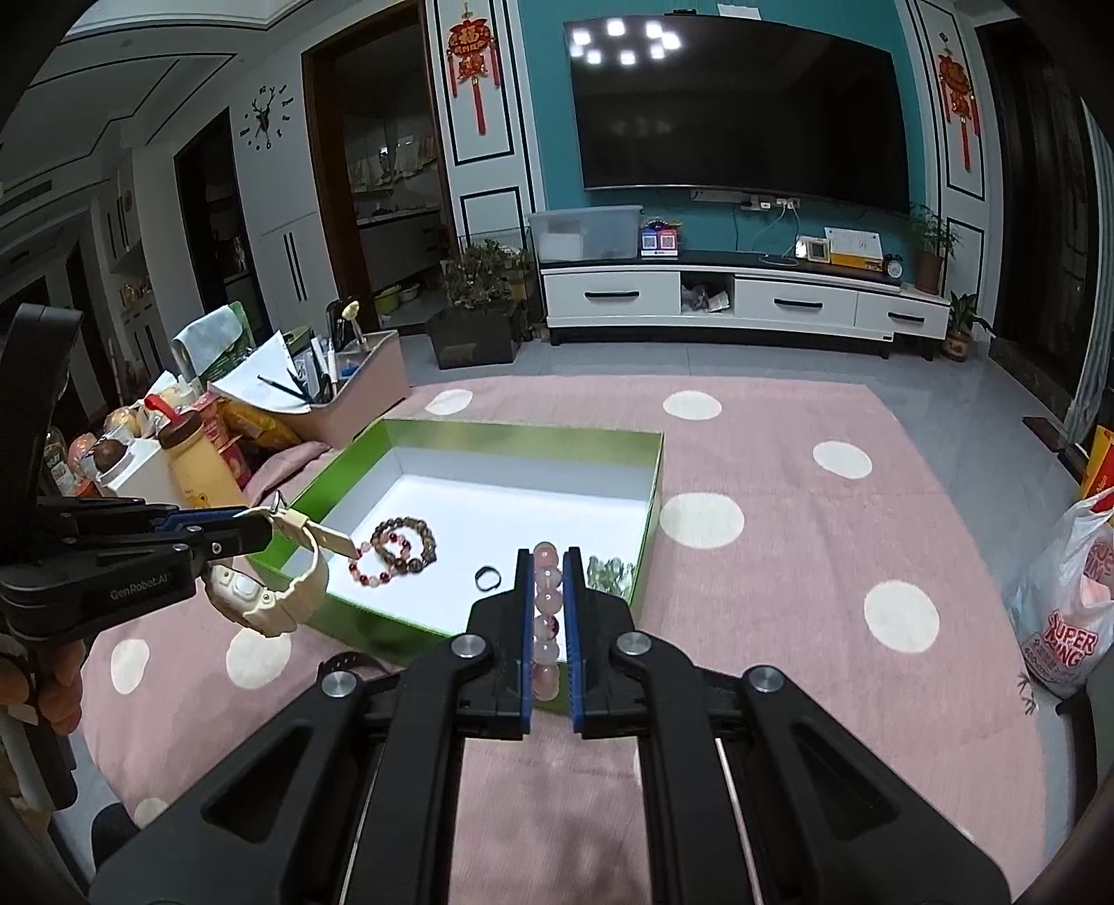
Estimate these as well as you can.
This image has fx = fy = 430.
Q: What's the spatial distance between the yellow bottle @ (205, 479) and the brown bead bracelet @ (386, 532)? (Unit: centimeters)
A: 23.8
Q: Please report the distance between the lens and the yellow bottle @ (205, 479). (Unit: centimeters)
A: 36.2
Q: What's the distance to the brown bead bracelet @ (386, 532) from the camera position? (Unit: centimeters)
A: 36.7
